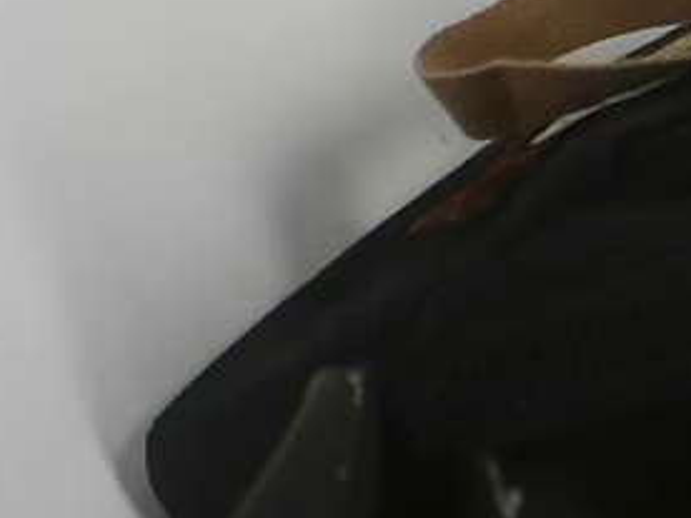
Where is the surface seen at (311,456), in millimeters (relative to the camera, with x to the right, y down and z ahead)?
(-3, 16, 101)

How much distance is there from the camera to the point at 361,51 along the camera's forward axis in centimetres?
32.2

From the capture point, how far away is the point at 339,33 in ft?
1.055

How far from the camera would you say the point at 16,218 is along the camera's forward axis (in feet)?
0.868

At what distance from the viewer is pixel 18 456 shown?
242 mm

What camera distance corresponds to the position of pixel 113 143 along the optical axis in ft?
0.923

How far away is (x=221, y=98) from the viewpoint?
29.8 centimetres

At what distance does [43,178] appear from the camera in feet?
0.891

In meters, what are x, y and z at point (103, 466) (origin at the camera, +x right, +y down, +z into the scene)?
(-0.047, 0.040, 0.247)

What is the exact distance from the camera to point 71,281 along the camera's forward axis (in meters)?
0.262

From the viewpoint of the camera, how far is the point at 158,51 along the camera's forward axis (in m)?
0.298

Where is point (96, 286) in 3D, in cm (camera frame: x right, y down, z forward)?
(-5.3, 0.6, 26.4)
